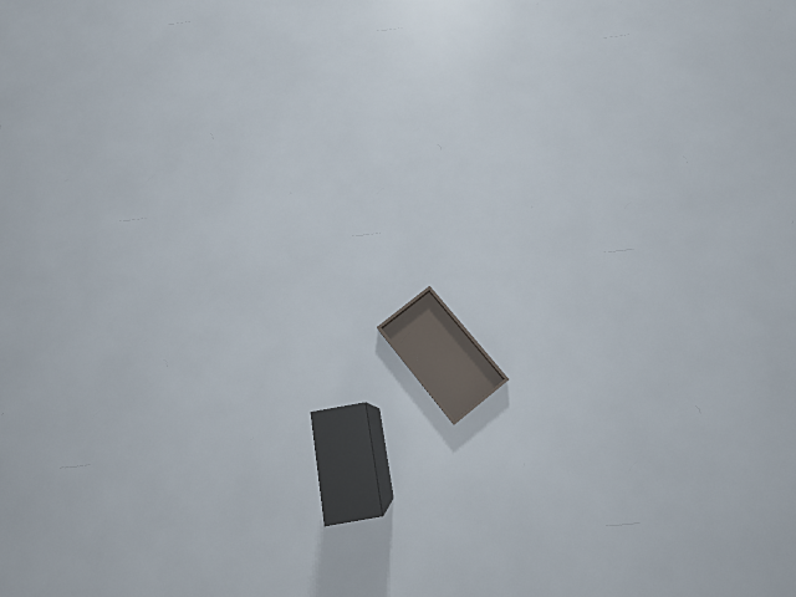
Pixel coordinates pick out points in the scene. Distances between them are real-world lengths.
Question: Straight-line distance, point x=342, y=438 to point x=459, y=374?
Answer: approximately 132 millimetres

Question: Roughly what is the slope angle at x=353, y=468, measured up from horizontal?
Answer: approximately 0°

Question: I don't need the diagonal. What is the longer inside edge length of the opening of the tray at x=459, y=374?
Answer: approximately 96 millimetres

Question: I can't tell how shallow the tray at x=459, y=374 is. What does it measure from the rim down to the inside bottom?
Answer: approximately 8 millimetres

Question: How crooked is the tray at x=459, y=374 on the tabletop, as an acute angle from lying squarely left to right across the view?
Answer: approximately 52°

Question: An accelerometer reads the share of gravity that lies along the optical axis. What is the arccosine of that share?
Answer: approximately 15°

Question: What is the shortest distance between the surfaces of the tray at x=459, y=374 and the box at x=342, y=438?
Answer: approximately 39 millimetres

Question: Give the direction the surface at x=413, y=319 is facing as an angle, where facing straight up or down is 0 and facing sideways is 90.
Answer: approximately 0°

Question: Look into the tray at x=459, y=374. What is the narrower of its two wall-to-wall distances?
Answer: approximately 52 millimetres

